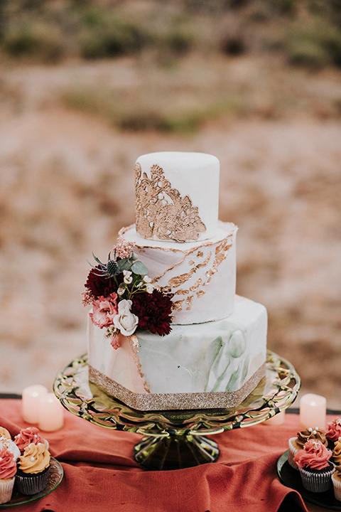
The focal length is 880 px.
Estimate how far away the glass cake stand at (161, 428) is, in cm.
113.3
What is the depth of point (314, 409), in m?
1.215
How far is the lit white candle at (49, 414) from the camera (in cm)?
122.9
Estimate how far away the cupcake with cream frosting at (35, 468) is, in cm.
104.3
